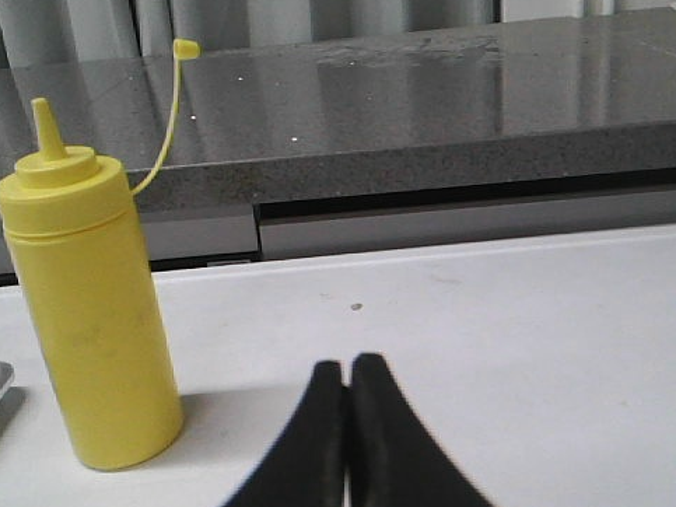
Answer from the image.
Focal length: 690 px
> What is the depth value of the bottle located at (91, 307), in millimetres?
approx. 341 mm
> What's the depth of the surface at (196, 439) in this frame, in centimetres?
approx. 41.1 cm
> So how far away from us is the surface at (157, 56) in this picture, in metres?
approx. 1.113 m
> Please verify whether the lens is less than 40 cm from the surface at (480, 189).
nope
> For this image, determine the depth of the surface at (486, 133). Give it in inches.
approx. 22.6 in
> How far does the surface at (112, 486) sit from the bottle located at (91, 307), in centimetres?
approx. 10.8 cm
